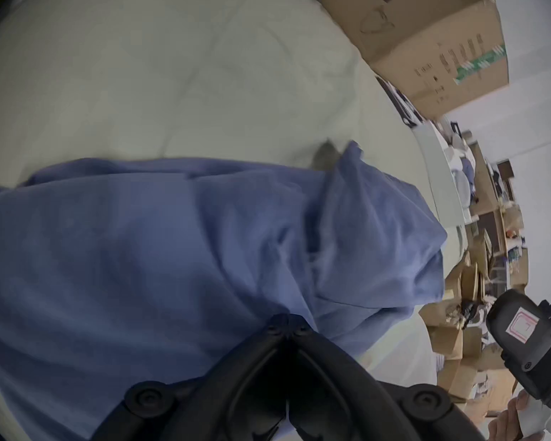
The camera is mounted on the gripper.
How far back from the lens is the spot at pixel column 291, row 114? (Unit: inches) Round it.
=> 7 inches
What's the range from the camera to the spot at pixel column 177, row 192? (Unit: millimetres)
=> 102 millimetres
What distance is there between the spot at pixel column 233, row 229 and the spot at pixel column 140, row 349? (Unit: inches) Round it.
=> 3 inches
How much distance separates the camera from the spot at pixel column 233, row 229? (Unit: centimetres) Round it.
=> 11 centimetres
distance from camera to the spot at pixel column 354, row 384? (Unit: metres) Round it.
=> 0.05 metres
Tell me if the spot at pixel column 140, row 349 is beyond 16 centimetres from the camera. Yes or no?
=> No
